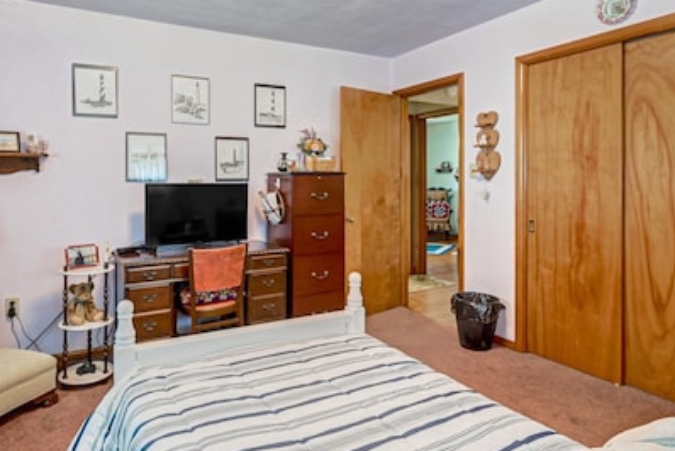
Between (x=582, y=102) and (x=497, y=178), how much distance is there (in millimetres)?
807

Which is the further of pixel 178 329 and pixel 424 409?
pixel 178 329

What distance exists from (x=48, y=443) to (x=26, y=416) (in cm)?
38

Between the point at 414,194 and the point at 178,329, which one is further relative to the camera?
the point at 414,194

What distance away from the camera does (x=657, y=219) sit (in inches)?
112

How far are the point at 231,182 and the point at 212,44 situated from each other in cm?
116

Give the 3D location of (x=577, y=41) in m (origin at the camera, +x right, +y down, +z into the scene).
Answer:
(1.58, -1.23, 3.08)

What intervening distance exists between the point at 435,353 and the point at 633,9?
2608 millimetres

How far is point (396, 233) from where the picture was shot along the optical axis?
473 centimetres

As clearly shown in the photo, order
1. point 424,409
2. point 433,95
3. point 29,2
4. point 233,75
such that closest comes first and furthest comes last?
point 424,409, point 29,2, point 233,75, point 433,95

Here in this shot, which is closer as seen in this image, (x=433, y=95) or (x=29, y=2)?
(x=29, y=2)

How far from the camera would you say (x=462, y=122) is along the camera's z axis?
396 centimetres

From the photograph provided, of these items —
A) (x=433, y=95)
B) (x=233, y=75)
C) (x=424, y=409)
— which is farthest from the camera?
(x=433, y=95)

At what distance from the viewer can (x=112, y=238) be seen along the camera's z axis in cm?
336

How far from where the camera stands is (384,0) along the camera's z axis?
10.3 ft

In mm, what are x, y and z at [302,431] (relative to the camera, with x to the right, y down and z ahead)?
(-101, 565, 1266)

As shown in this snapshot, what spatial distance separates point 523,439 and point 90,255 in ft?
9.41

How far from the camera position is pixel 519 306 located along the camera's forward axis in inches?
141

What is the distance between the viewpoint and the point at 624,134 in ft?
9.75

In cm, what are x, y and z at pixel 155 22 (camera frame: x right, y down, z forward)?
(-144, -159, 341)

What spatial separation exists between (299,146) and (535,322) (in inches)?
96.2

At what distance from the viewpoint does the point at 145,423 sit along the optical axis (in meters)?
1.27

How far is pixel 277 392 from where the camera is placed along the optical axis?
4.87ft
